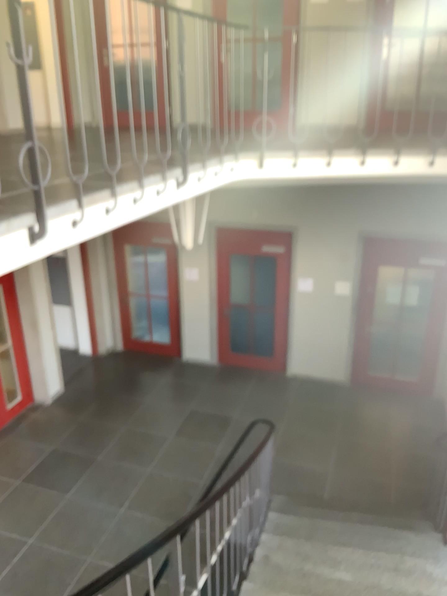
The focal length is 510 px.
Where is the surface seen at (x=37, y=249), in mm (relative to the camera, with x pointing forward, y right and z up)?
(2156, -797, 201)

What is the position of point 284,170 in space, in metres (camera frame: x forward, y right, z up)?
(4.23, 0.50, 1.05)

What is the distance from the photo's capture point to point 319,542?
415cm

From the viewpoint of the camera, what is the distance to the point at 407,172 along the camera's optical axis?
172 inches

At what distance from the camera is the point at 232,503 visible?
301 cm

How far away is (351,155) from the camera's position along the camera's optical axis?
14.1 feet

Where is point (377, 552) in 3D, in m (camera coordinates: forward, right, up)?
(4.07, 1.23, -2.06)

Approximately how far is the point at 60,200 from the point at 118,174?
2.03 feet

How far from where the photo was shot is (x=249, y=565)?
360 cm

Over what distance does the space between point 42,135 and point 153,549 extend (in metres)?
1.70

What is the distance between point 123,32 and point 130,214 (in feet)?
2.98

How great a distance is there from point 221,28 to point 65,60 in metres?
1.76

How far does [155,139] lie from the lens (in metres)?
3.04

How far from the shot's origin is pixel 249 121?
3988mm

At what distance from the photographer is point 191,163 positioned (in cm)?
369

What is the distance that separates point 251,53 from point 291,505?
4071 millimetres

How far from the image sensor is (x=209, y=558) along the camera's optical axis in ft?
8.03
